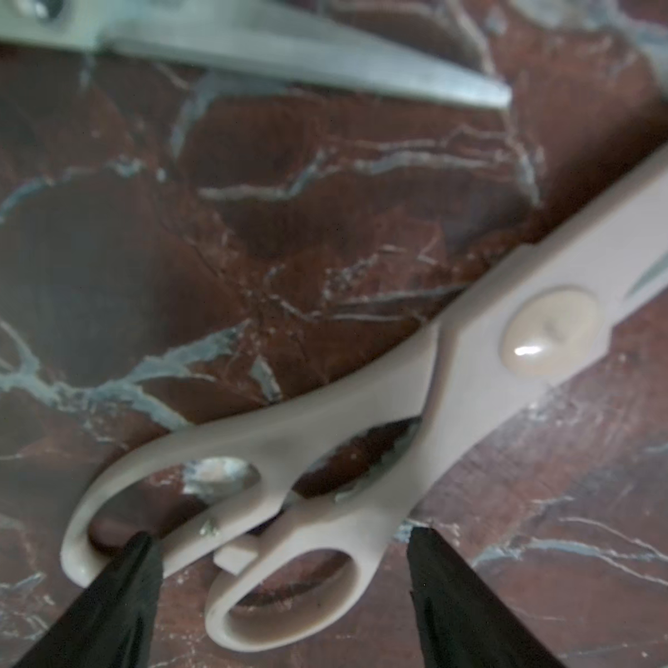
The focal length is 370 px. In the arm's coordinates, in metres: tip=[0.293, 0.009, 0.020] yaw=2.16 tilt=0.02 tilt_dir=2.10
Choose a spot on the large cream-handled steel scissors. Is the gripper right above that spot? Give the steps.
Large cream-handled steel scissors: at (551, 332)
Spot straight below the gripper: (284, 542)
Offset right in the picture ≈ 0.045 m
Offset up in the picture ≈ 0.059 m
Picture right, in the arm's axes = (cos(yaw), sin(yaw)) = (cos(2.16), sin(2.16)) = (-0.556, 0.831)
Picture up, in the arm's axes = (-sin(yaw), cos(yaw)) = (-0.831, -0.556)
Move = offset right * picture right + offset up * picture up = 0.045 * (-0.556, 0.831) + 0.059 * (-0.831, -0.556) = (-0.074, 0.005) m
New position = tip + move = (0.293, 0.009) + (-0.074, 0.005) = (0.219, 0.014) m
Distance to move = sqrt((-0.074)^2 + 0.005^2) = 0.074 m
Lined up (within 0.02 m)? 0.074 >= 0.02, so no
